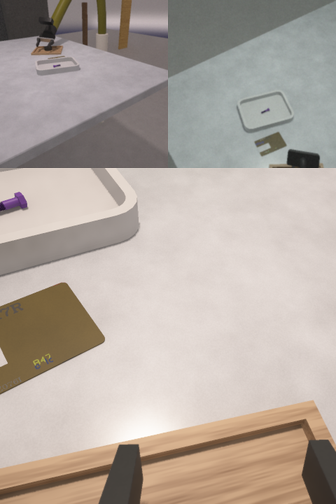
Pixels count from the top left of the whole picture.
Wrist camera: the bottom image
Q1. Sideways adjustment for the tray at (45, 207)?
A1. The off-center distance of the tray at (45, 207) from the gripper centerline is 11.7 centimeters to the left.

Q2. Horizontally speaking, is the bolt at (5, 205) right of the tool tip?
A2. no

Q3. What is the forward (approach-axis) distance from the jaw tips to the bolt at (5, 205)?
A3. The remaining forward travel before the fingers are even with the bolt at (5, 205) is 16.8 centimeters.

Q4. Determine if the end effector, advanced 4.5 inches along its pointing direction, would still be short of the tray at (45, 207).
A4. yes

